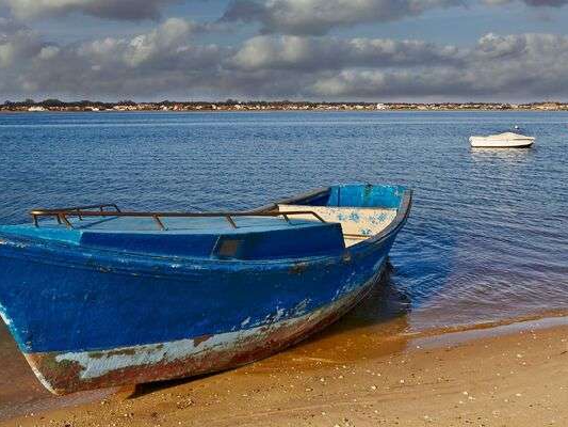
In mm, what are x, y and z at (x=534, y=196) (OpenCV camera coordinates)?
(10969, -724, 26713)

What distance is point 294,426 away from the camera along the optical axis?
6.69 metres

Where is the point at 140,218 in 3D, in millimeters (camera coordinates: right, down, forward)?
(-2246, 75, 9467)

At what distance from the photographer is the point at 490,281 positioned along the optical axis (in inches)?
526

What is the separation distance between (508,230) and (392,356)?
11.5 meters

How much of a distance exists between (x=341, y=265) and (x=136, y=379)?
358 cm

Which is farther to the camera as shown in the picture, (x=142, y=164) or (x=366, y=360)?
(x=142, y=164)

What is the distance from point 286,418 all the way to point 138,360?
197cm

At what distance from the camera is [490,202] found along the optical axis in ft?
82.7

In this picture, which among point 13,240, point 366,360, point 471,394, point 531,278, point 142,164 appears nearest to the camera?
point 13,240

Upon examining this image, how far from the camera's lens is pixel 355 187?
51.1 feet

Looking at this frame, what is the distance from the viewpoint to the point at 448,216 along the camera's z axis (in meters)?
21.8

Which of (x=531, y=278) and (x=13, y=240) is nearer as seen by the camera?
(x=13, y=240)

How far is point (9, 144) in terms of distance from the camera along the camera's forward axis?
218 feet

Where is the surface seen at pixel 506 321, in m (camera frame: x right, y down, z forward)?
(3.91, 1.90, 10.71)

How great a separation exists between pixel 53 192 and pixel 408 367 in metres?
23.9

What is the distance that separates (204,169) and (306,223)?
29063 mm

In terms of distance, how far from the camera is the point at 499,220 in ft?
68.4

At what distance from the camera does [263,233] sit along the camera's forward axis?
331 inches

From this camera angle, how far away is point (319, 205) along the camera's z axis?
1478 cm

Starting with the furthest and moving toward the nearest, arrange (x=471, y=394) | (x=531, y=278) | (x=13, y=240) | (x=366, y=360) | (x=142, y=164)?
(x=142, y=164) > (x=531, y=278) > (x=366, y=360) > (x=471, y=394) > (x=13, y=240)

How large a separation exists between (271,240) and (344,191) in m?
7.25
